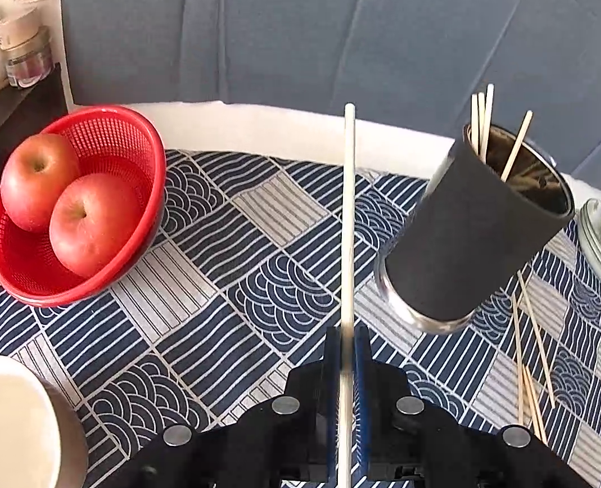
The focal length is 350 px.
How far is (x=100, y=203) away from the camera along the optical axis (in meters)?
0.217

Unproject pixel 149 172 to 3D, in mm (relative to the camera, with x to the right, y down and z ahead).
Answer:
(-129, -60, 271)

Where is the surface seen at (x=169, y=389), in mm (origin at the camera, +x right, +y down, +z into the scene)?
(-100, 106, 229)

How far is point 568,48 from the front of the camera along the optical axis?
0.338 meters

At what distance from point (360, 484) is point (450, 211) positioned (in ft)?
0.695

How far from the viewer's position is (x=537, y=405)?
10.26 inches

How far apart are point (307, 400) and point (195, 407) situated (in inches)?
7.14

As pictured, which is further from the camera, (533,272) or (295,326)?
(533,272)

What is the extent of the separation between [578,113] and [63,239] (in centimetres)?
72.6

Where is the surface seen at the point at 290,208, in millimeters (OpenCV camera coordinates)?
(-11, -36, 359)

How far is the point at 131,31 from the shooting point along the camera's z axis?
34.2cm

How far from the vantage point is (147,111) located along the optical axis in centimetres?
43.6

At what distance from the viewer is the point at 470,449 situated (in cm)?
5.8

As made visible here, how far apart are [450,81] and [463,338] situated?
0.348 meters

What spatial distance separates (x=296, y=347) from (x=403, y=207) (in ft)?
0.712

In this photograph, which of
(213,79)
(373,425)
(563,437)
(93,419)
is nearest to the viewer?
(373,425)

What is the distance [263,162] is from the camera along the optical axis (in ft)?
1.265

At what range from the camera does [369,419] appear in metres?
0.074

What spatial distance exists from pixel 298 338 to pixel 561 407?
0.297 meters

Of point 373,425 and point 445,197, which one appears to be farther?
point 445,197

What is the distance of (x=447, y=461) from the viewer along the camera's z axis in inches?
2.20

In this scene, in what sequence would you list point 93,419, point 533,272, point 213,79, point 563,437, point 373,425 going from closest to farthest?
point 373,425 < point 93,419 < point 563,437 < point 533,272 < point 213,79
